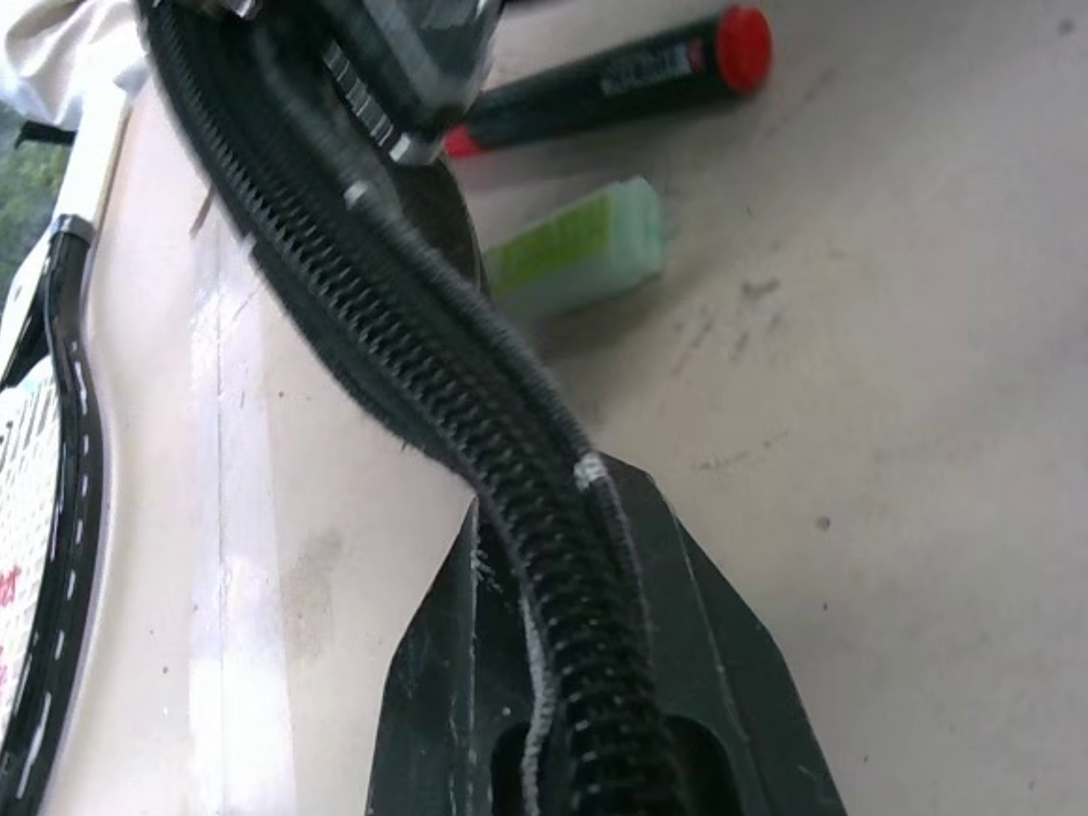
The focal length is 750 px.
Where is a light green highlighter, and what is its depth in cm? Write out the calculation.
Position in the image: (571, 246)
Endpoints: (557, 210), (603, 296)
Apparent size = √((603 − 557)² + (296 − 210)²) = 98 px
Physical size ≈ 2.1 cm
Depth = focal length × physical size ÷ apparent size = 750 × 2.1 ÷ 98 = 16.1 cm
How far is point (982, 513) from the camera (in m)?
0.099
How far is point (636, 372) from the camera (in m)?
0.147
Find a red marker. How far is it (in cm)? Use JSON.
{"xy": [610, 85], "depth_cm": 15.7}
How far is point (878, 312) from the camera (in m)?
0.117
